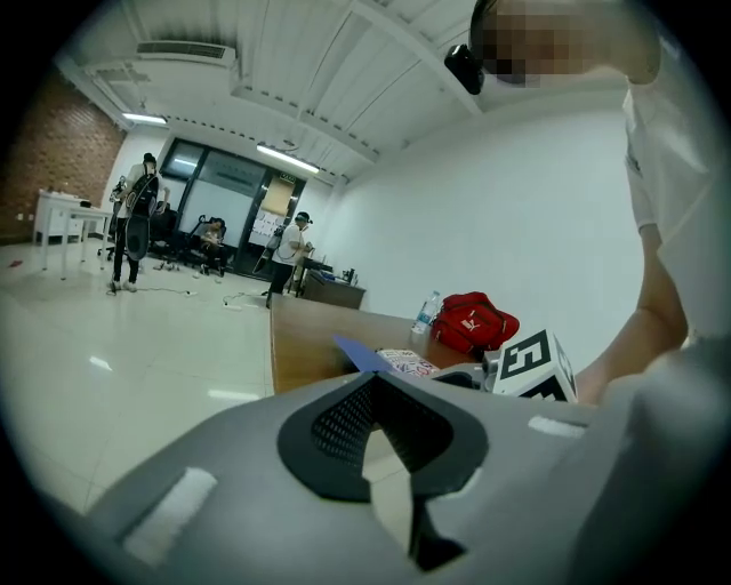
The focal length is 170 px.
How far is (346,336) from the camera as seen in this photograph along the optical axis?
47.3 centimetres

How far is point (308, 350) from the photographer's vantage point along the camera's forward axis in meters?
0.334

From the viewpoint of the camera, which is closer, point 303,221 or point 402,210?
point 402,210

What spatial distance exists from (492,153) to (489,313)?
1.216 meters

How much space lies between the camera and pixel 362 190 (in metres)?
2.523

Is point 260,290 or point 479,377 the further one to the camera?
point 260,290

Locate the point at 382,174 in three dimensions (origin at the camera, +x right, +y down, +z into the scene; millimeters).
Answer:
(181, -1644, 2156)

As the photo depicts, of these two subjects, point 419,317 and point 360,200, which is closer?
point 419,317

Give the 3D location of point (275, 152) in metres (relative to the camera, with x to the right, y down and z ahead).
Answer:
(-1.532, -2.275, 2.176)

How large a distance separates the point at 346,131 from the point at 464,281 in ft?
8.702

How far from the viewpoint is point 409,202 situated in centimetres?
157.3

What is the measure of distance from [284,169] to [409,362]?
4.351m

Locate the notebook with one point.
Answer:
(384,359)

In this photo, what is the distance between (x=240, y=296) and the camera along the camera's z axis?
85.65 inches

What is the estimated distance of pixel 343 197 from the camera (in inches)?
126.04

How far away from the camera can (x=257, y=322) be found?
68.01 inches

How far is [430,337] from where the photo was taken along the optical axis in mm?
748

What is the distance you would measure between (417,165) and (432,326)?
1684 millimetres
